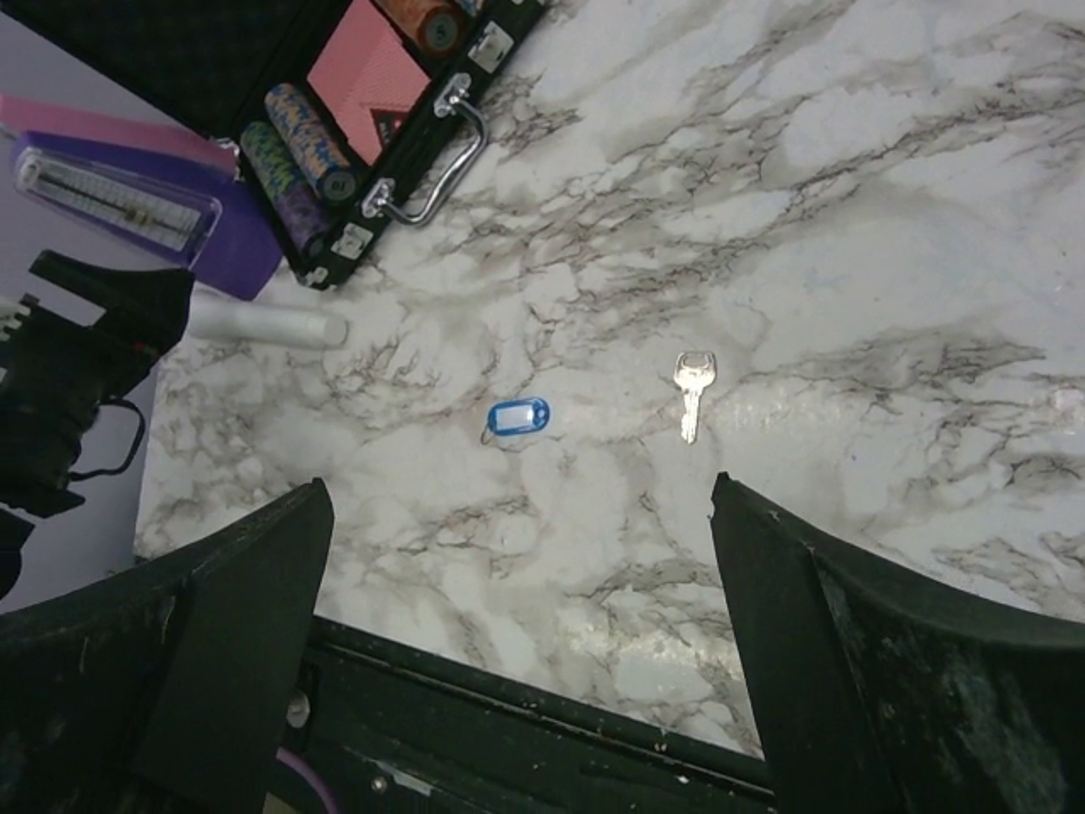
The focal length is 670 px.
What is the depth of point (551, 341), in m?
0.445
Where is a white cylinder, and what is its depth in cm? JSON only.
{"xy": [216, 317], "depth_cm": 62.6}
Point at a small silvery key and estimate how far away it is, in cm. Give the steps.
Pixel: (695, 372)
Endpoints: (694, 351), (694, 440)
Size in the image = 440 - 351 = 89 px
Physical size ≈ 5.1 cm
Distance from the camera = focal length × physical size / size in the image = 670 × 5.1 / 89 = 38.4 cm
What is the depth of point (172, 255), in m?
0.602
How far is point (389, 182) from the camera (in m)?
0.513
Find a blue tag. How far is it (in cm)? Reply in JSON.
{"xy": [517, 416], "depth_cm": 45.0}
